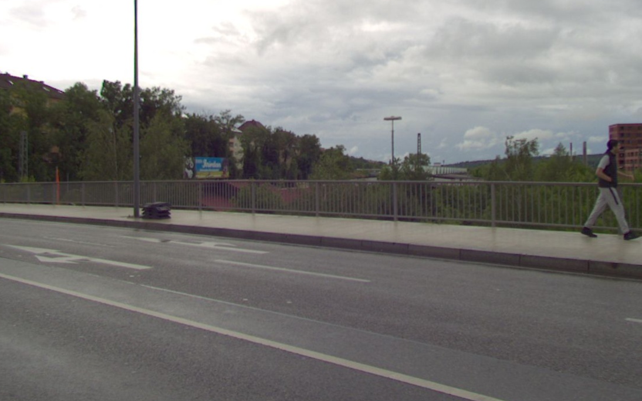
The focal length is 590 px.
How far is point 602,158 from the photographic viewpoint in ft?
36.5

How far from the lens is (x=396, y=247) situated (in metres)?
11.0

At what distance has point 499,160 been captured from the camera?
44010 millimetres

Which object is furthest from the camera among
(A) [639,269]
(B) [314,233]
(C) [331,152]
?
(C) [331,152]

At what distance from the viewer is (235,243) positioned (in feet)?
39.8

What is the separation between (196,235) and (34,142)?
218ft

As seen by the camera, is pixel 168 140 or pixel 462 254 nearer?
pixel 462 254

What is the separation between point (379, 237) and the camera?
11577 mm

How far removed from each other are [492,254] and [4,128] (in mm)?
69563

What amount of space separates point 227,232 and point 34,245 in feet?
14.0

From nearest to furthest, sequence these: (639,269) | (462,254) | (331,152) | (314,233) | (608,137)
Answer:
(639,269) → (462,254) → (608,137) → (314,233) → (331,152)

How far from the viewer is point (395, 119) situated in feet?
142

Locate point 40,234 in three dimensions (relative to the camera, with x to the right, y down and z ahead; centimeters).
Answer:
(-669, 80, 1367)

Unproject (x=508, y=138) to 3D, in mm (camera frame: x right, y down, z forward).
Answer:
(13828, -4511, 44139)

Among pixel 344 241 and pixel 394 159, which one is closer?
pixel 344 241

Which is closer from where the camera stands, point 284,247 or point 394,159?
point 284,247

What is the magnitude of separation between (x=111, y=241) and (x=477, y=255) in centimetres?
727

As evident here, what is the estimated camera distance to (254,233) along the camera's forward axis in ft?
43.7

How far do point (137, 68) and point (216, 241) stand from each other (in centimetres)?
742

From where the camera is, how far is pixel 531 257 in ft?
31.3

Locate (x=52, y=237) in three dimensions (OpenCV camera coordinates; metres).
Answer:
(-6.08, 0.83, 12.99)

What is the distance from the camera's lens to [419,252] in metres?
10.7

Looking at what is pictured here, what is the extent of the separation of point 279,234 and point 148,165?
952 inches
